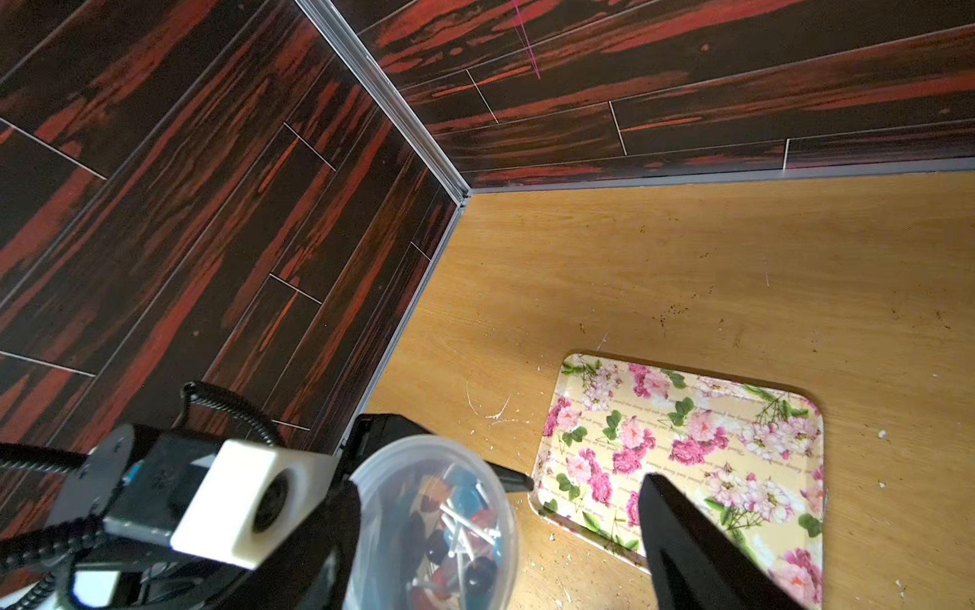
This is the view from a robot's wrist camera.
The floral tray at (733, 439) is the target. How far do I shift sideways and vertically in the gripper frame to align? 10.5 in to the right and 8.4 in down
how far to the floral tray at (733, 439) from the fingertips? 16.0 in
